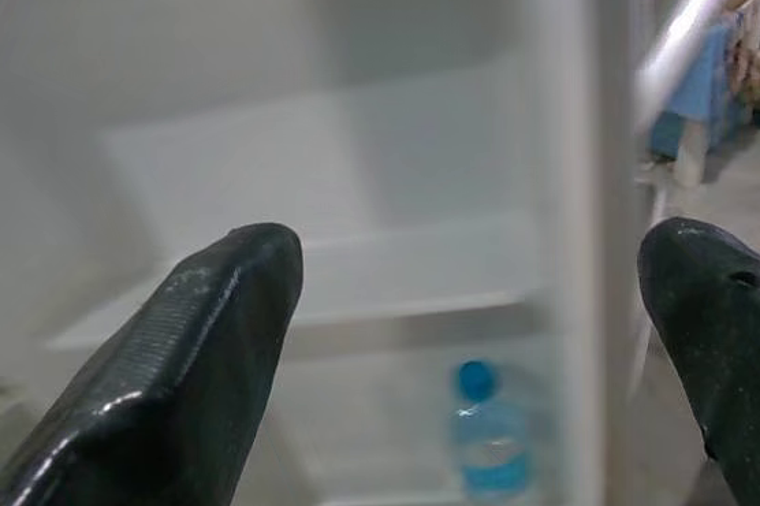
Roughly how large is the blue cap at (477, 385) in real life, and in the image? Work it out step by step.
Actual span: about 3.1 cm
Edge pixels: (477, 361), (477, 401)
Apparent span = 401 - 361 = 40 px
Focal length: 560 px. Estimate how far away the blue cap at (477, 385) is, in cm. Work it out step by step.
Depth = focal length * actual span / apparent span = 560 * 3.1 / 40 = 43.4 cm
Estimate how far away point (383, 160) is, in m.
0.34
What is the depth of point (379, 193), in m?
0.36
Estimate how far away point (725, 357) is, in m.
0.07
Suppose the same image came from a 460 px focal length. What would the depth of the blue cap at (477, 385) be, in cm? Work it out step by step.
Depth = focal length * actual span / apparent span = 460 * 3.1 / 40 = 35.6 cm
